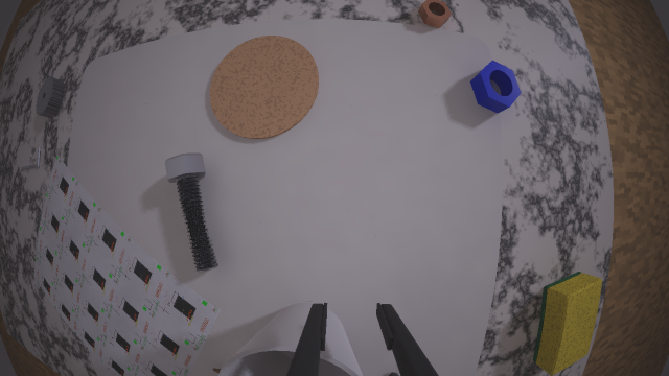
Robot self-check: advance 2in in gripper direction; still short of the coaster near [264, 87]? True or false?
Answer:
True.
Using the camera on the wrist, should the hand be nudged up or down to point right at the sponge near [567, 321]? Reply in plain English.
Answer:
Should be down.
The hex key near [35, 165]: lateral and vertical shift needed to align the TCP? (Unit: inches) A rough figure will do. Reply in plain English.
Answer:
Jog 17in left and 4in up.
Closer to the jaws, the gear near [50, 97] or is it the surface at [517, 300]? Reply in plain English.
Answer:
Go with the surface at [517, 300].
